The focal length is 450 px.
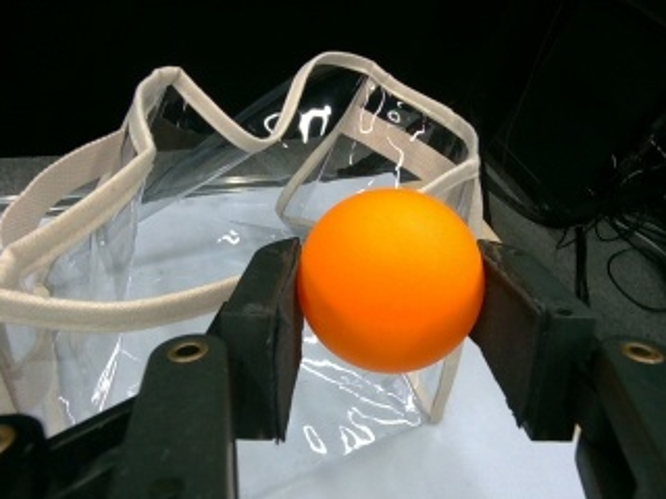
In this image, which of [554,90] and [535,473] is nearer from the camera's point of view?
[535,473]

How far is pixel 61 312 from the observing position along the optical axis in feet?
0.388

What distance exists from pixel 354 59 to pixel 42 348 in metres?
0.284

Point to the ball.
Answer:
(390, 279)

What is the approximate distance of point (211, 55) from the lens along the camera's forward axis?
45.94 inches

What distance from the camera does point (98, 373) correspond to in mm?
315

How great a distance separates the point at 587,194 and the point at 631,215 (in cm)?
29.6

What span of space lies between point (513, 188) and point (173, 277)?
4.910 ft

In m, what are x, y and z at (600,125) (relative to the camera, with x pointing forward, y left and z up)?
(1.324, -0.807, 0.374)

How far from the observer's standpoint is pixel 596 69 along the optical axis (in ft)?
4.116

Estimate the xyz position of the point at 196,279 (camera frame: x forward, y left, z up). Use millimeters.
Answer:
(388, 115, -26)

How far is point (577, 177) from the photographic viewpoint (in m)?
1.451

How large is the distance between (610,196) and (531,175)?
0.296 m

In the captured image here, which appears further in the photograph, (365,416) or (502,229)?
(502,229)

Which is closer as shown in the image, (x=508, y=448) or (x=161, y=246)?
(x=508, y=448)

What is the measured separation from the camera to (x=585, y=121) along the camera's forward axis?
1346 millimetres

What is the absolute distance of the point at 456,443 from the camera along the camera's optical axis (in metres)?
0.335

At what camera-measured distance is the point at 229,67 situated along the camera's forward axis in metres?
1.210
